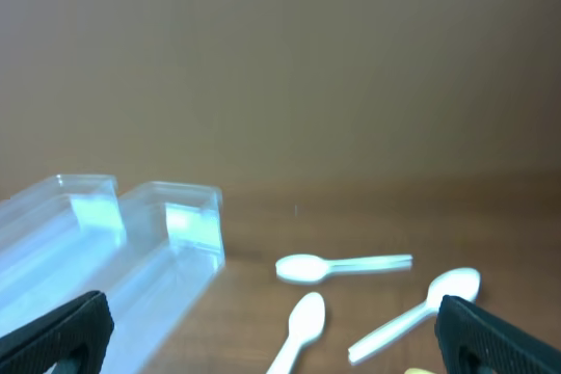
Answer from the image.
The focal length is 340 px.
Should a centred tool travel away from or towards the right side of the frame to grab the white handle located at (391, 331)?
towards
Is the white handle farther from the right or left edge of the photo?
left
